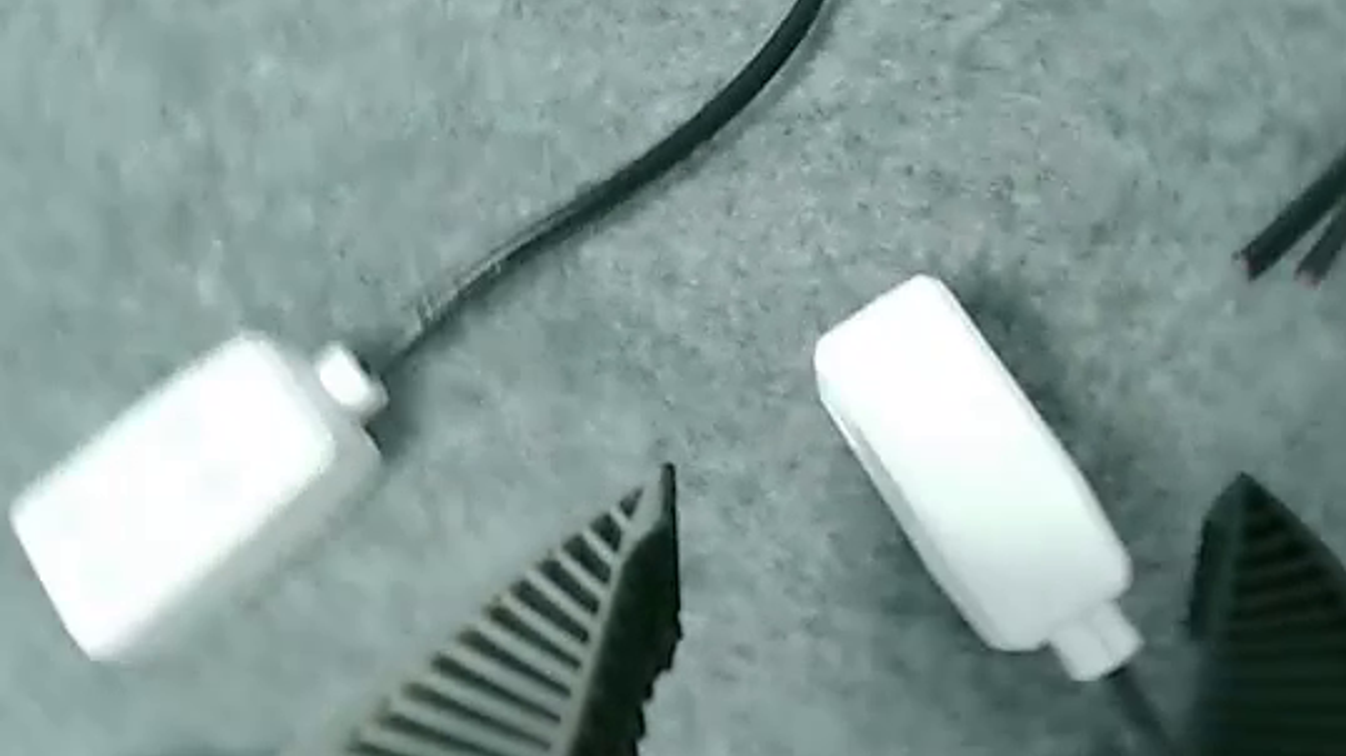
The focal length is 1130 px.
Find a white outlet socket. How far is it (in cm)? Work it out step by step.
Pixel: (974, 464)
Edges: (864, 309), (1108, 676)
Apparent size = sqrt((1108 - 864)^2 + (676 - 309)^2) = 441 px
Physical size: about 5.9 cm
Distance = focal length * physical size / apparent size = 1130 * 5.9 / 441 = 15.1 cm
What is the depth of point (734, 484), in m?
0.187
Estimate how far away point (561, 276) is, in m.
0.205
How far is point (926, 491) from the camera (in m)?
0.153
